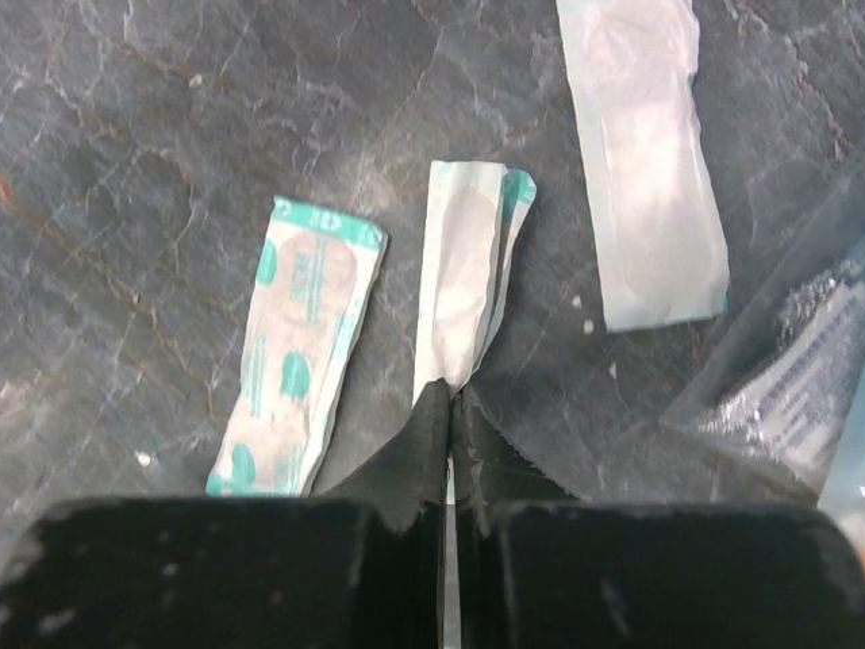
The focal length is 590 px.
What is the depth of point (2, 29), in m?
0.154
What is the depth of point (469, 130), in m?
0.149
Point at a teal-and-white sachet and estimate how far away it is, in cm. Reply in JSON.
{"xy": [323, 249], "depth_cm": 15.3}
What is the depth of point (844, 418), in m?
0.145
